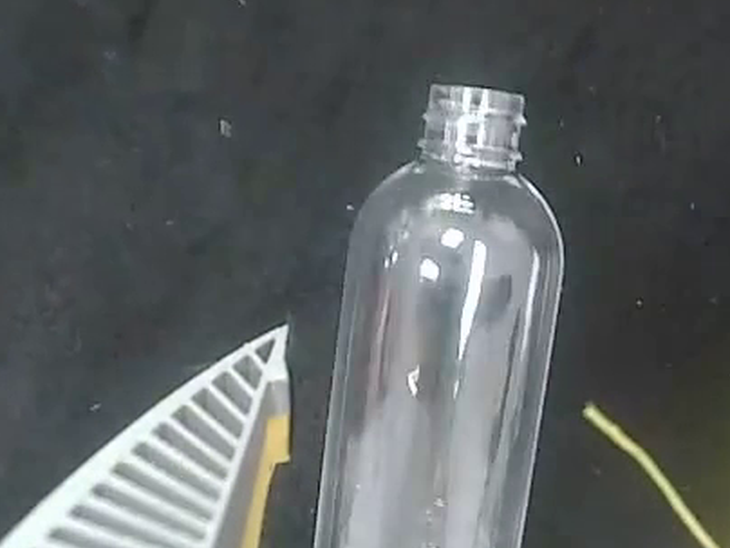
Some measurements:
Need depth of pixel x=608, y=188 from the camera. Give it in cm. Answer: 16.7 centimeters
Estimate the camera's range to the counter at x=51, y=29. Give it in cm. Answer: 17.9 centimeters
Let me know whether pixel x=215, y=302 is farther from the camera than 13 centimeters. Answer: Yes
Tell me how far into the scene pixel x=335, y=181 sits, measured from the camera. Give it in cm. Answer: 17.6 centimeters
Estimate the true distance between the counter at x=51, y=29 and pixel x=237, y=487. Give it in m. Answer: 0.122 meters
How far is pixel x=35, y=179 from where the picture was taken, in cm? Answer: 18.5 centimeters
